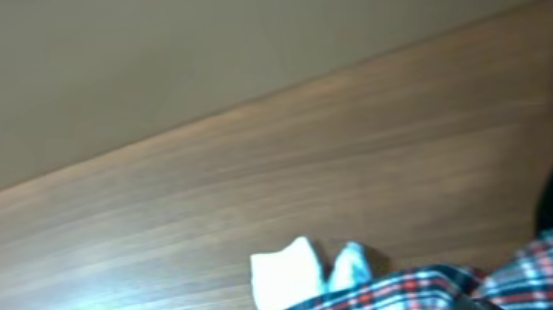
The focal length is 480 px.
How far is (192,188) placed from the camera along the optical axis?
0.60 m

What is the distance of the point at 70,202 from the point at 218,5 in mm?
378

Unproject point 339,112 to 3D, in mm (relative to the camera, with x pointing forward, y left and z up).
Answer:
(578, -73, 50)

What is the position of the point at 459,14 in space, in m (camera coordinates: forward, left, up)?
(0.554, -0.203, 0.159)

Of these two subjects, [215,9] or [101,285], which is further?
[101,285]

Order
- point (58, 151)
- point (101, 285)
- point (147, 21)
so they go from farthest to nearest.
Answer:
1. point (58, 151)
2. point (101, 285)
3. point (147, 21)

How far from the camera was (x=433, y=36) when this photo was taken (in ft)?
1.89

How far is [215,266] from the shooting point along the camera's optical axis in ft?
1.80

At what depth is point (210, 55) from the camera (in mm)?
540

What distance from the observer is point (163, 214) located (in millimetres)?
604

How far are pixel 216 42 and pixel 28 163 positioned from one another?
362mm

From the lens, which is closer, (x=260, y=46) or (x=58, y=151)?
(x=260, y=46)

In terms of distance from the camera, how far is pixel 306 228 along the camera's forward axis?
0.53 m

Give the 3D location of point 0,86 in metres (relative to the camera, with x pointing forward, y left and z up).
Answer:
(0.521, 0.318, 0.079)

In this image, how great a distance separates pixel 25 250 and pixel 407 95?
55.7 centimetres

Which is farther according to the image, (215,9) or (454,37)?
(454,37)

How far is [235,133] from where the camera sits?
0.62 meters

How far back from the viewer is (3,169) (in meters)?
0.68

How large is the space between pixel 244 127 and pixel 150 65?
0.482 ft

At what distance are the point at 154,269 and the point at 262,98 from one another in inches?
10.04

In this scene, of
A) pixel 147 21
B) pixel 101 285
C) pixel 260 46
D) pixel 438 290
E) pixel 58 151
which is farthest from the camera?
pixel 58 151

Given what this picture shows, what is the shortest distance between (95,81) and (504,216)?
1.494 ft

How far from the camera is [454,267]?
0.40 meters
